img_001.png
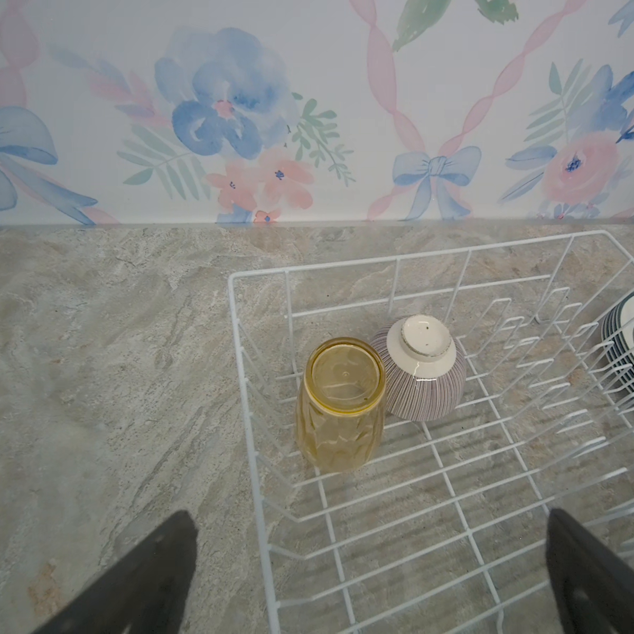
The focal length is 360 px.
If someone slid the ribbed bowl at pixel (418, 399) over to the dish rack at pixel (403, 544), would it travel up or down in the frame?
Down.
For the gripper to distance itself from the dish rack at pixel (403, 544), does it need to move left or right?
Left.
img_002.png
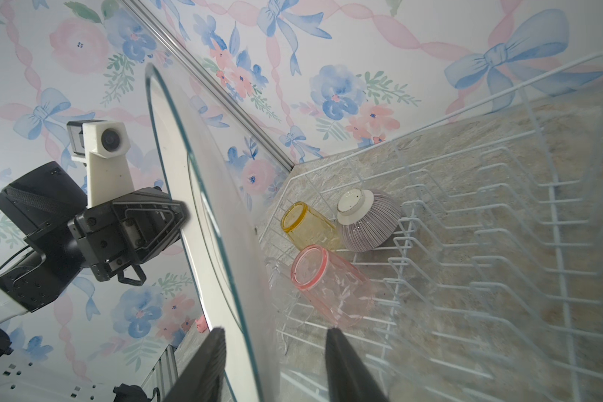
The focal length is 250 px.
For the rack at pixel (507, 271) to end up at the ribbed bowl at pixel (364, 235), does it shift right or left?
Left.
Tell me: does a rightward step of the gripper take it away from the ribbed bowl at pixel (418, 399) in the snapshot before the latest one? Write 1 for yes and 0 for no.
0
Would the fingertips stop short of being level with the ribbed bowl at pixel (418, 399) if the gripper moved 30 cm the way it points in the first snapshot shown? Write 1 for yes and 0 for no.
0
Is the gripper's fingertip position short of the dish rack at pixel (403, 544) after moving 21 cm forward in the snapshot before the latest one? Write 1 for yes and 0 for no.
0
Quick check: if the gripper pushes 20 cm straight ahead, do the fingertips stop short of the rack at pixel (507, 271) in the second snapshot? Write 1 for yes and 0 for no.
0
